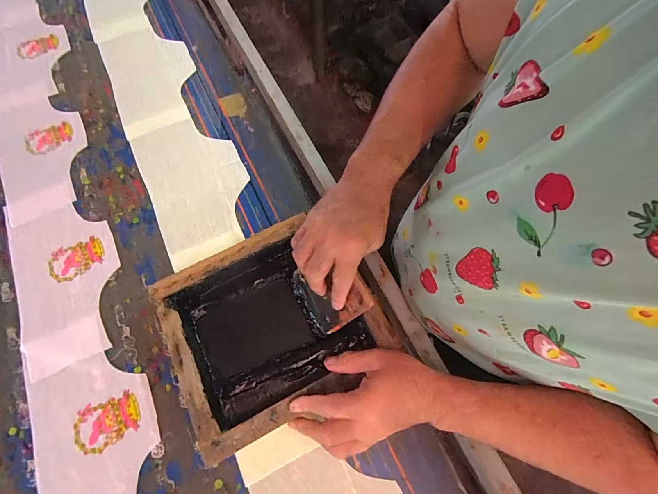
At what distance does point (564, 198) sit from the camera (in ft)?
0.789

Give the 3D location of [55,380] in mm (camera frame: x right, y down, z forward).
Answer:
(-375, 183, 431)

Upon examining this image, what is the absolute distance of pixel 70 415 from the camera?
41.8 centimetres

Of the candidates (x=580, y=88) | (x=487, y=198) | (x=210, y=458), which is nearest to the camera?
(x=580, y=88)

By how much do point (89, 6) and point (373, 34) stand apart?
1444 millimetres

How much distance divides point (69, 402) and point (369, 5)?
2120mm

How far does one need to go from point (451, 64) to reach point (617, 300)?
30.0 cm

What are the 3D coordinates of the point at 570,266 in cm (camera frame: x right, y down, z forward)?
(18.3, 1.5, 24.7)

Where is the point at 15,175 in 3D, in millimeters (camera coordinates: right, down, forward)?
(-542, -124, 537)

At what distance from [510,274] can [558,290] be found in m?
0.042

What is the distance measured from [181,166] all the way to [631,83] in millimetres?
562

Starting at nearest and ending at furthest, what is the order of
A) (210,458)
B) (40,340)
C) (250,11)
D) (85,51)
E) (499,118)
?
1. (499,118)
2. (210,458)
3. (40,340)
4. (85,51)
5. (250,11)

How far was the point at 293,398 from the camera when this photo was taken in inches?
15.35

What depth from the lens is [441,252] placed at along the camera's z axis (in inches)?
14.76

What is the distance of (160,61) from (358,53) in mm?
1408

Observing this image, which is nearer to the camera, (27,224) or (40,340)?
(40,340)

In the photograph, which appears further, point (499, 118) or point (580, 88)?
point (499, 118)

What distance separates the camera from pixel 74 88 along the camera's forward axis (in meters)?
0.612

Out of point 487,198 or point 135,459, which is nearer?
point 487,198

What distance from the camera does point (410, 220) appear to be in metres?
0.446

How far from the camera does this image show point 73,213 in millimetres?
519

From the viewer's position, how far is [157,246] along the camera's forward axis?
496mm

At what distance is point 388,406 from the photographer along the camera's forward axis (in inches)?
13.70
